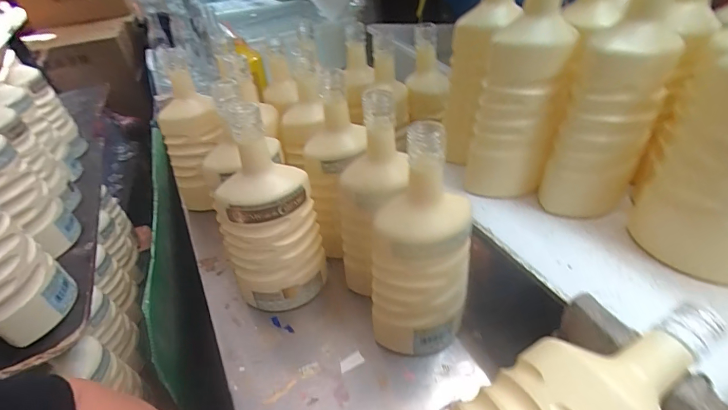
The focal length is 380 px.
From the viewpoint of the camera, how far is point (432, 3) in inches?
31.52

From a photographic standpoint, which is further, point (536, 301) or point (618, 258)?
point (536, 301)

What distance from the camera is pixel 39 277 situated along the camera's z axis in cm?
43.8

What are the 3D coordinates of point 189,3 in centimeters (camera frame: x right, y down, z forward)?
(-41.4, -47.8, 90.7)

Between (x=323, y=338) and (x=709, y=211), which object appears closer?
(x=709, y=211)

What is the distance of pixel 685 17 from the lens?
1.208 feet

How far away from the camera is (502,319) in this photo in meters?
0.429

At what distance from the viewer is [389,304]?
1.264 ft

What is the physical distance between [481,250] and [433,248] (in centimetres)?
10.7

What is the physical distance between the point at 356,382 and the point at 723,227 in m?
0.355

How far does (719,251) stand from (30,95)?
0.932 m

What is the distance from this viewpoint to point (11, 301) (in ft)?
1.369

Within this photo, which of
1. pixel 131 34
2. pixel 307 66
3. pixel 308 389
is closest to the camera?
pixel 308 389

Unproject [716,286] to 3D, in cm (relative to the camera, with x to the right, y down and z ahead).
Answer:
(30.4, 7.0, 32.9)

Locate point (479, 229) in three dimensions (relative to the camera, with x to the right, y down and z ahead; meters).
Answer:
(0.122, 0.026, 0.404)

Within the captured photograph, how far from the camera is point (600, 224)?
15.91 inches

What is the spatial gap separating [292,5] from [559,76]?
0.855 m

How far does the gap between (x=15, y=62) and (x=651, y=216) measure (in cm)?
93.9

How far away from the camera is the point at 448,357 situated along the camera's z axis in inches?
16.67

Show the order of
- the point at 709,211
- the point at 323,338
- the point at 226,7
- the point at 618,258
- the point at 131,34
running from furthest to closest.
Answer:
the point at 131,34, the point at 226,7, the point at 323,338, the point at 618,258, the point at 709,211

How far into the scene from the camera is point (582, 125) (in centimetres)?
36.4

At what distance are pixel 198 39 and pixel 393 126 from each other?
81.7 cm

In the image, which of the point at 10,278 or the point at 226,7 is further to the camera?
the point at 226,7
